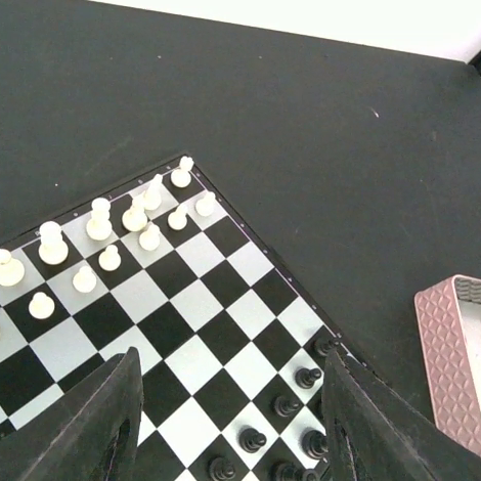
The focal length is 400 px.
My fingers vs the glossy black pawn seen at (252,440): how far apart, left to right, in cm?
Right: 1.2 cm
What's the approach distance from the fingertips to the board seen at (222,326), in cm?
~17.9 cm
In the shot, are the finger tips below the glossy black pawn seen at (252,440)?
No
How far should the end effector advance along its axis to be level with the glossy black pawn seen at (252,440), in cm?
~11.2 cm
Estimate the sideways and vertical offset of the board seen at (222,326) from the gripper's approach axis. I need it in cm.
Left: 1.0 cm / down: 12.5 cm
